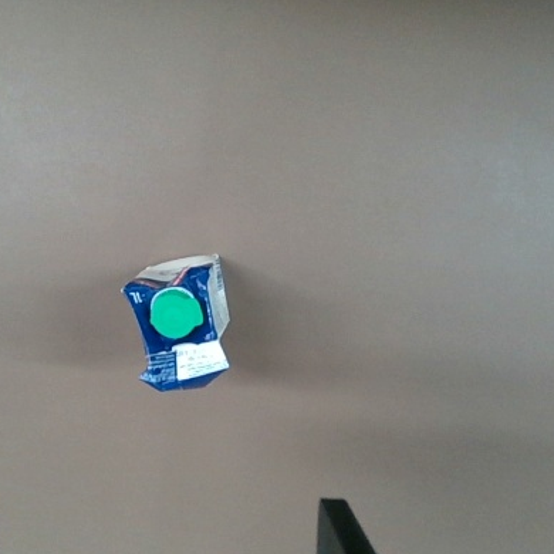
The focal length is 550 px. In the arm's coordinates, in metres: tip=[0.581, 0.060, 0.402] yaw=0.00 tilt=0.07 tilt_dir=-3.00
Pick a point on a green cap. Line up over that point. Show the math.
Green cap: at (176, 313)
Going straight down, the gripper lands at: (201, 359)
Gap right in the image ≈ -0.016 m
Gap up in the image ≈ 0.033 m
Image right, in the arm's axes = (cos(yaw), sin(yaw)) = (cos(0.00), sin(0.00)) = (1.000, 0.000)
Image up, in the arm's axes = (-sin(yaw), cos(yaw)) = (0.000, 1.000)
Move = gap right * image right + gap up * image up = -0.016 * (1.000, 0.000) + 0.033 * (0.000, 1.000) = (-0.016, 0.033) m
Goal = tip + move = (0.581, 0.060) + (-0.016, 0.033) = (0.565, 0.093) m
Distance to move = sqrt((-0.016)^2 + 0.033^2) = 0.037 m
Lined up before the move (within 0.02 m)? 0.037 >= 0.02, so no
